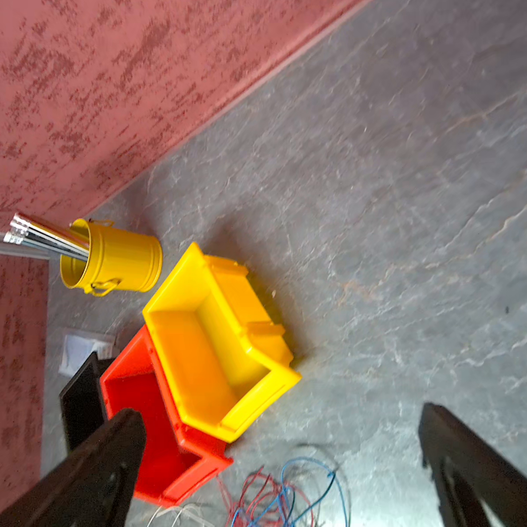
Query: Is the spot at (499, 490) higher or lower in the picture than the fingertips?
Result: lower
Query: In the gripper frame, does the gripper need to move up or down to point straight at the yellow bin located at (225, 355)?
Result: down
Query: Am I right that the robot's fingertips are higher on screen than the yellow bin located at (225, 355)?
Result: no
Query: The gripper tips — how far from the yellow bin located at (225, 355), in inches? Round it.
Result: 13 inches
